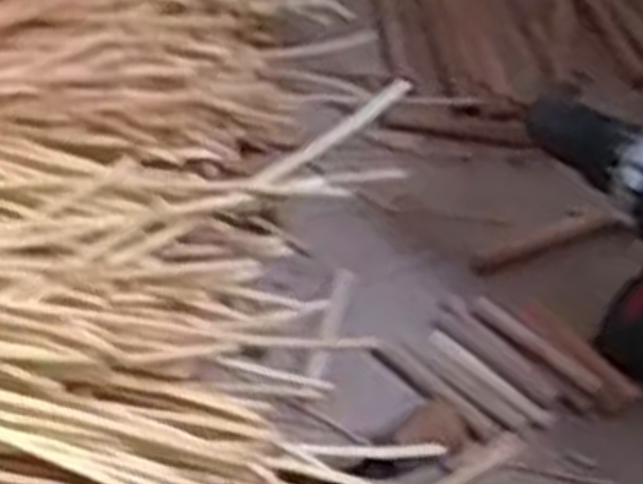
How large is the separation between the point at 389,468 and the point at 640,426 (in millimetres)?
171

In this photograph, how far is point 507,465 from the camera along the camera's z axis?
2.957 ft

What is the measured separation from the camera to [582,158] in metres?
0.819

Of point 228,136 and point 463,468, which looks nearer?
point 463,468

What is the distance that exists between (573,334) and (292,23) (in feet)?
1.023

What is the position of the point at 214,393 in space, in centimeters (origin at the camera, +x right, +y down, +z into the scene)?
(-6.8, 9.7, 88.3)

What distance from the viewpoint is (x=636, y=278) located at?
0.954 m

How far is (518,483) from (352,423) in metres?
0.119

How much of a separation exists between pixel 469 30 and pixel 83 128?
32.8cm

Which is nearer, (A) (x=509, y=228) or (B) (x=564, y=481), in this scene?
(B) (x=564, y=481)

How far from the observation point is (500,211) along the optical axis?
100.4 centimetres

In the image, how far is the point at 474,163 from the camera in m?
1.023

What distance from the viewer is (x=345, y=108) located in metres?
1.066

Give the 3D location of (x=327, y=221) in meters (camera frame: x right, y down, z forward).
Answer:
(0.004, -0.014, 0.994)

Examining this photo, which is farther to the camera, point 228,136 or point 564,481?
point 228,136

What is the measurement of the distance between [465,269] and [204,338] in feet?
0.739

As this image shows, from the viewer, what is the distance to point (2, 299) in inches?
34.43

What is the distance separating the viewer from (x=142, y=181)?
2.937 ft

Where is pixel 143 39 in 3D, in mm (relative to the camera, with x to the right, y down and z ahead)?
(-117, -133, 912)

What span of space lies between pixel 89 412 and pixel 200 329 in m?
0.087

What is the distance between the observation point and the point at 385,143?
104.9 cm
